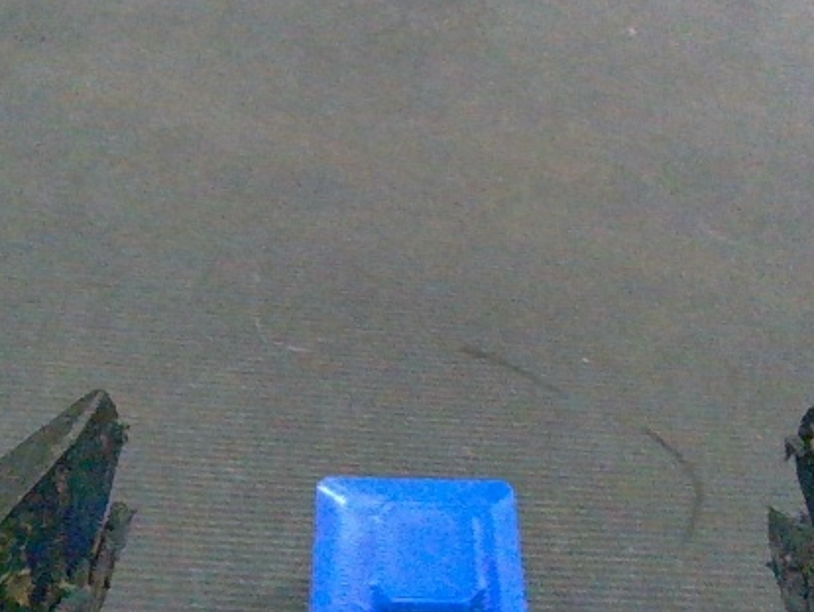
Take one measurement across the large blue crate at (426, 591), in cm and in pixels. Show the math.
Real size ~ 4.5 cm
Edge pixels: (312, 590), (524, 593)
Apparent size = sqrt((524 - 312)**2 + (593 - 590)**2) = 212 px
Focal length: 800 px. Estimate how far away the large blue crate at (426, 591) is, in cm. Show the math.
Depth = focal length * real size / apparent size = 800 * 4.5 / 212 = 17.0 cm
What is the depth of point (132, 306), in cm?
29.8
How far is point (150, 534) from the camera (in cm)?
24.1
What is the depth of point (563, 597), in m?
0.237
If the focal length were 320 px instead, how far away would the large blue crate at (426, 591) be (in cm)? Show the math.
Depth = focal length * real size / apparent size = 320 * 4.5 / 212 = 6.8 cm
